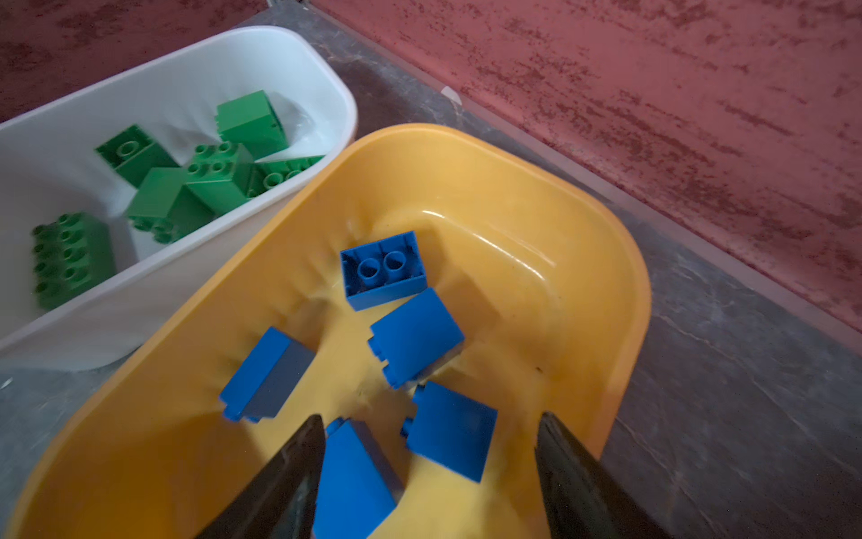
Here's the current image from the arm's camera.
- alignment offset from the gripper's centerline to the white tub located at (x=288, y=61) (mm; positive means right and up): -103, +112
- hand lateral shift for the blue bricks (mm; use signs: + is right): -3
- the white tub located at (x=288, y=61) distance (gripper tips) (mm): 264
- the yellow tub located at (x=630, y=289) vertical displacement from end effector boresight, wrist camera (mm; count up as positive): +20
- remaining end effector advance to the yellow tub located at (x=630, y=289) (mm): 48
